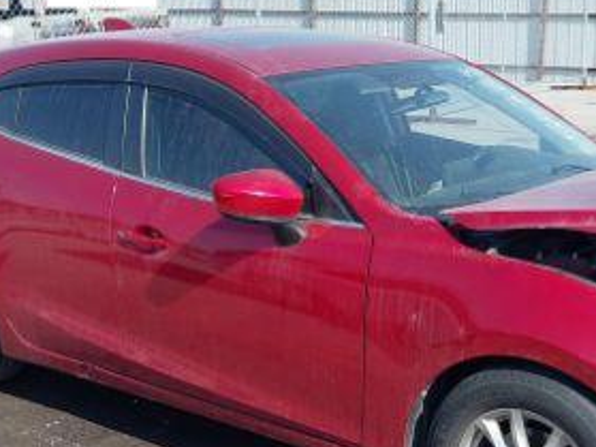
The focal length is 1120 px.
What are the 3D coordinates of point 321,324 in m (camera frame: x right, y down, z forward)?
(0.08, 0.33, 3.73)

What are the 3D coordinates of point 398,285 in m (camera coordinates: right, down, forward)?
(0.32, 0.20, 3.52)

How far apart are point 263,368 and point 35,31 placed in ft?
62.3

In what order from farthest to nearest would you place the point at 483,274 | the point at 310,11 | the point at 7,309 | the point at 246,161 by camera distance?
the point at 310,11, the point at 7,309, the point at 246,161, the point at 483,274

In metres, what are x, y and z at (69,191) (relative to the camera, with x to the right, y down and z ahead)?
(-0.90, -0.12, 4.58)

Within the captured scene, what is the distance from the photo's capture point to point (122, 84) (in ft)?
14.9

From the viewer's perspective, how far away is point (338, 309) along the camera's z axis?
3671 mm

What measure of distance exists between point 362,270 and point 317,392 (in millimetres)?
486

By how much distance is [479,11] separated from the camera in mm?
26501

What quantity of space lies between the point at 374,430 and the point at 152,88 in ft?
5.34

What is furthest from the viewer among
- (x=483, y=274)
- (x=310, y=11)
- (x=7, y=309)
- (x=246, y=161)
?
(x=310, y=11)

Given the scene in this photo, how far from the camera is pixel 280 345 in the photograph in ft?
12.7

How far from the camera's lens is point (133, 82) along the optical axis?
4.50 meters

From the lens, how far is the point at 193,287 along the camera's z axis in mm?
4085

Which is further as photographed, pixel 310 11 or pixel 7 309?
pixel 310 11

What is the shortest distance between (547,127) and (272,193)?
162 centimetres

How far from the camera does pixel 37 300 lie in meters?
4.80

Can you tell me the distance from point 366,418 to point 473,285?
640 millimetres

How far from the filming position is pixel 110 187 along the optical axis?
4431mm

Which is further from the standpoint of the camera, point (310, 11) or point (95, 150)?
point (310, 11)

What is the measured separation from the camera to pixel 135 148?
14.5 feet

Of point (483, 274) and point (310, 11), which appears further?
point (310, 11)

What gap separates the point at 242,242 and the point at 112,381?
1047mm
